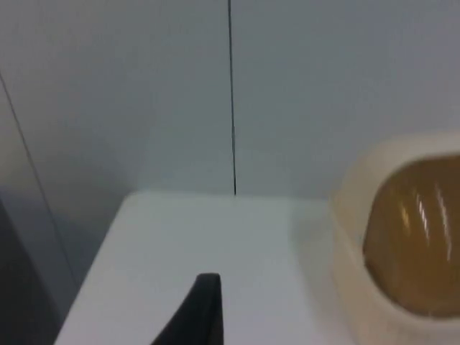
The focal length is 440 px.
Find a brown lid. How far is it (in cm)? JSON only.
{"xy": [411, 249], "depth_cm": 49.8}
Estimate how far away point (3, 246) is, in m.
0.987
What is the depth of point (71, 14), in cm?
67.5
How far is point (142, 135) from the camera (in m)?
0.794
